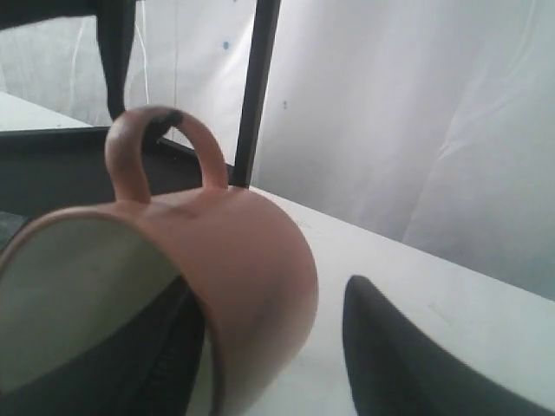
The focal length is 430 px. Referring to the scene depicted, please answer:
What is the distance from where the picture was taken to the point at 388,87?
1.748 ft

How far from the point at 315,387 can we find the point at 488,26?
1.320 ft

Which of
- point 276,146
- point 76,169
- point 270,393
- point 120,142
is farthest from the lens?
point 276,146

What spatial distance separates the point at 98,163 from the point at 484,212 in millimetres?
482

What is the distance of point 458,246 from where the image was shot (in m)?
0.606

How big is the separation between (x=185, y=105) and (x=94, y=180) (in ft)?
1.436

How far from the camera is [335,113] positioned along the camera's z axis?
1.899 feet

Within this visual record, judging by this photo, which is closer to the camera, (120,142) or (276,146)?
(120,142)

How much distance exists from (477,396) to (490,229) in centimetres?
56.8

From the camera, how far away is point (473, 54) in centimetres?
47.6

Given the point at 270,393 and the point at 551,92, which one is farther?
the point at 551,92

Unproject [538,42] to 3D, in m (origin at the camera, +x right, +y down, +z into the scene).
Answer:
(0.271, -0.154, 0.446)

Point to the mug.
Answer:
[234, 259]

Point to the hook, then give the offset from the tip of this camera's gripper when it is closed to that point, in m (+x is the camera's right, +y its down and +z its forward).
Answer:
[166, 116], offset (-0.033, -0.054, 0.010)

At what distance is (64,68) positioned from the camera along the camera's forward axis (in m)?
0.747

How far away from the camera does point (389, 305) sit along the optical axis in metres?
0.098

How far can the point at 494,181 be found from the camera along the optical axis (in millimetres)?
539

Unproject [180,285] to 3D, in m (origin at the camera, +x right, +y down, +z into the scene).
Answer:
(-0.023, 0.023, 0.103)

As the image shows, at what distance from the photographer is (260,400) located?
0.352 m
